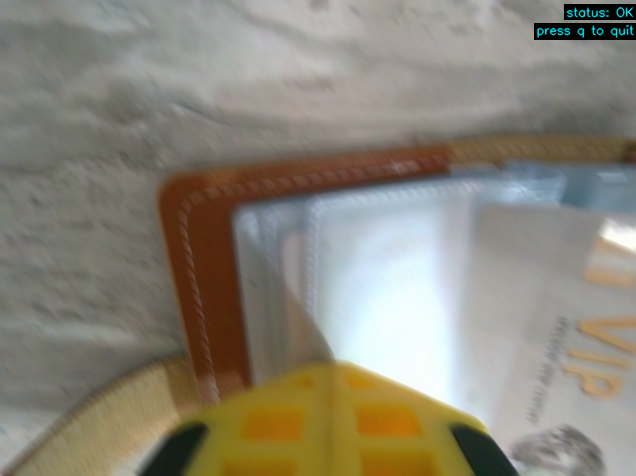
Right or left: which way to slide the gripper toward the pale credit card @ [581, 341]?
Right.
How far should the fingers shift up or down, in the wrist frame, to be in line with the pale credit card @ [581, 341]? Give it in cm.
1.7 cm up.
